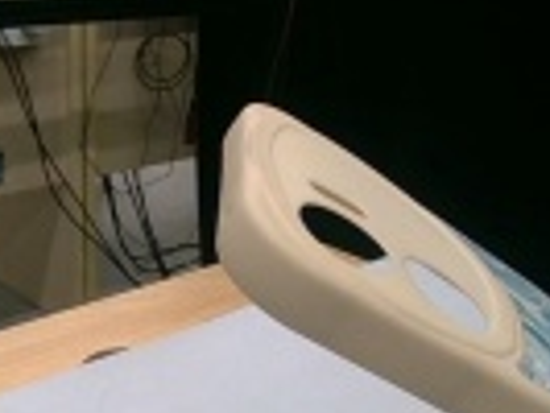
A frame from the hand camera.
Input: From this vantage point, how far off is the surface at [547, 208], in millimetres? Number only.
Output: 1482
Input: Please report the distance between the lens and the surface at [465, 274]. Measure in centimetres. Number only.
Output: 18.2
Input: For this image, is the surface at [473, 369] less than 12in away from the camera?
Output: yes
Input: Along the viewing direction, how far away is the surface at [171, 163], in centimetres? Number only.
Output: 190.2
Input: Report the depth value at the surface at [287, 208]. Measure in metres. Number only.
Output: 0.154
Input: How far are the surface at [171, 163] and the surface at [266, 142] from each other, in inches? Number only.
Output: 68.6
